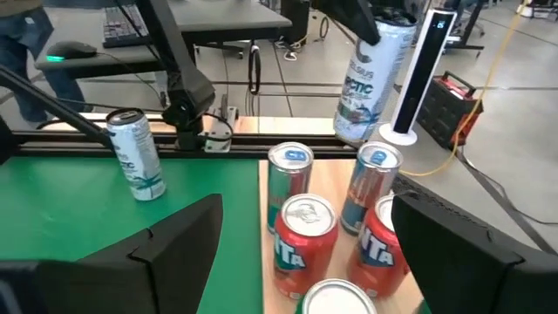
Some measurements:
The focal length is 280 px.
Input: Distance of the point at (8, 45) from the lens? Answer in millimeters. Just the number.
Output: 1492
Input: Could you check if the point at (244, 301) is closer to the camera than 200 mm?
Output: No
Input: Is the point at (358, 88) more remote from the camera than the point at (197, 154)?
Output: No
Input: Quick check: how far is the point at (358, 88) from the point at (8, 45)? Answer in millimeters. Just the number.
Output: 2018
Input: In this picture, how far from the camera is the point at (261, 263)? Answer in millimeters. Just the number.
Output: 415
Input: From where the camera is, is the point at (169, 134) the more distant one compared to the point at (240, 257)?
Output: Yes
